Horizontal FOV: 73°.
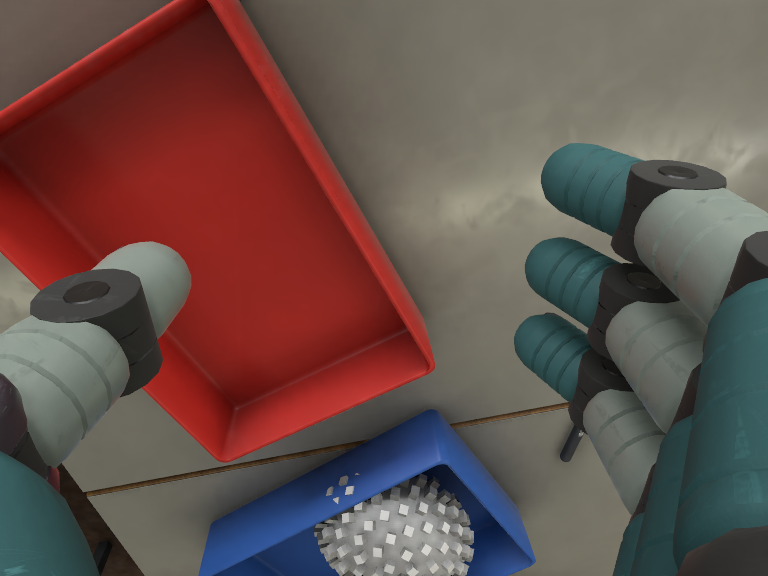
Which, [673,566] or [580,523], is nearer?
[673,566]

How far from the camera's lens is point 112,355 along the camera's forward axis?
0.149 metres

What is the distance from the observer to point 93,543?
5.204ft

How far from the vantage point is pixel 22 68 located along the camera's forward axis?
29.6 centimetres

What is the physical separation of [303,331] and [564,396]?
237 millimetres

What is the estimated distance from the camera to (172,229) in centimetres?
34.9

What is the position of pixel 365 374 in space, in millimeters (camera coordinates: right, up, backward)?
(-14, -64, -386)

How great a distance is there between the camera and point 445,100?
0.324 m

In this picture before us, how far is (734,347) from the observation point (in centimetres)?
8.9

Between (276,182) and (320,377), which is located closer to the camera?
(276,182)

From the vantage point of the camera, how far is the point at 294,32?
0.298m

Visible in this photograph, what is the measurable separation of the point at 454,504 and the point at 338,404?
0.164m

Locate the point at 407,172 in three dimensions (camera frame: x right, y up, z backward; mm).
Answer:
(16, 77, -345)

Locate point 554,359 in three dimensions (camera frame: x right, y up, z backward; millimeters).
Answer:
(67, -28, -204)

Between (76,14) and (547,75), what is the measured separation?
10.78 inches

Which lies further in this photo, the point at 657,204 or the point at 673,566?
the point at 657,204

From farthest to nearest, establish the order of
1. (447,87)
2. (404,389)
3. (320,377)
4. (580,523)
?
(580,523), (404,389), (320,377), (447,87)

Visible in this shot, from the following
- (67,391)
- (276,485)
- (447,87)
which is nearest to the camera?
(67,391)

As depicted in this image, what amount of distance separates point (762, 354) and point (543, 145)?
0.937 ft

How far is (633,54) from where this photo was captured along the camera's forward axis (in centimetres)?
31.9

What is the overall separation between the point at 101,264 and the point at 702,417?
179mm

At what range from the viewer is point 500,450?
490 mm

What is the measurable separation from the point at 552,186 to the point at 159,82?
0.241 meters
